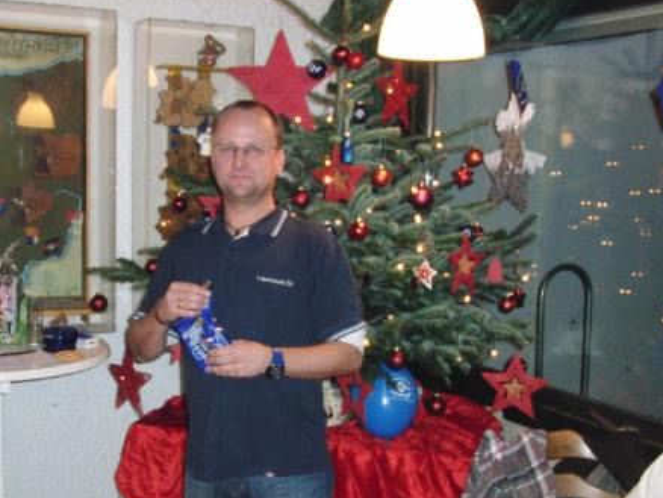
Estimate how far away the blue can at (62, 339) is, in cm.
269.2
